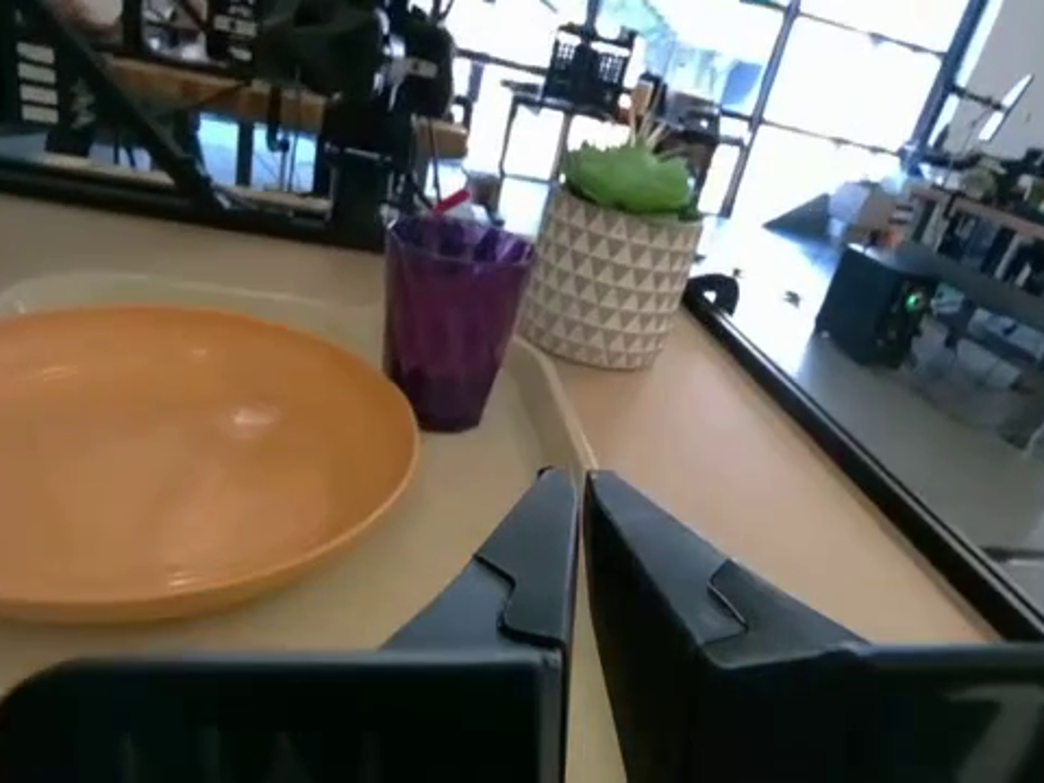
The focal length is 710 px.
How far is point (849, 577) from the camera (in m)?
0.414
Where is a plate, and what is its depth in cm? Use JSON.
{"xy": [107, 464], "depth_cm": 35.3}
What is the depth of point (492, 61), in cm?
445.4
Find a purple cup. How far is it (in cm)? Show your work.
Location: (436, 336)
Edge pixels: (430, 430), (465, 222)
Apparent span = sqrt((465 - 430)^2 + (430 - 222)^2) = 211 px
Actual span ≈ 13.5 cm
Distance from the camera = focal length * actual span / apparent span = 710 * 13.5 / 211 = 45.4 cm
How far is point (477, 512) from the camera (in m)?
0.395
